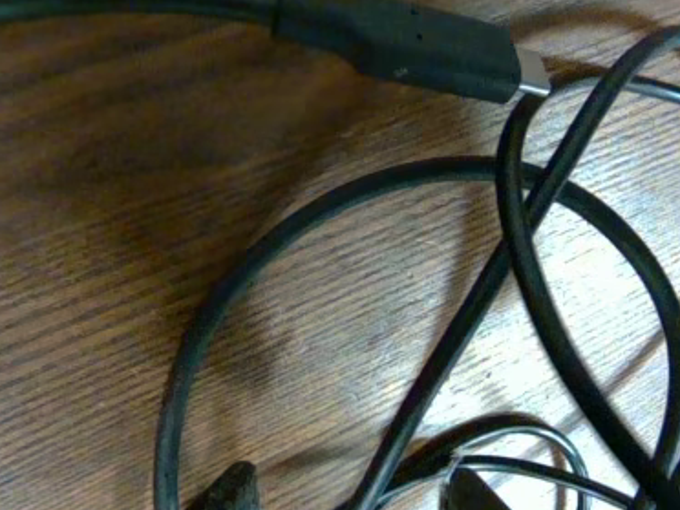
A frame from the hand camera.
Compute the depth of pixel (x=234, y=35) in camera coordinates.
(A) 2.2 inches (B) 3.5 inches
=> B
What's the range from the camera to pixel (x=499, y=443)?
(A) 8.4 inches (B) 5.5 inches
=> B
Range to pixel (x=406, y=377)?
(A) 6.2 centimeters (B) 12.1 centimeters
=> B
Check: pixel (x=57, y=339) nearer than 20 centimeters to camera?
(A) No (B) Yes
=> B
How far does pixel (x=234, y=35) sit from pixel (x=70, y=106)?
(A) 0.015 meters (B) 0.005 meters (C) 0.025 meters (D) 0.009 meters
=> C
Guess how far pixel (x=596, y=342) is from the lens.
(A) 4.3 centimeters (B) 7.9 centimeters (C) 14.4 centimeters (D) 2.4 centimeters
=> C
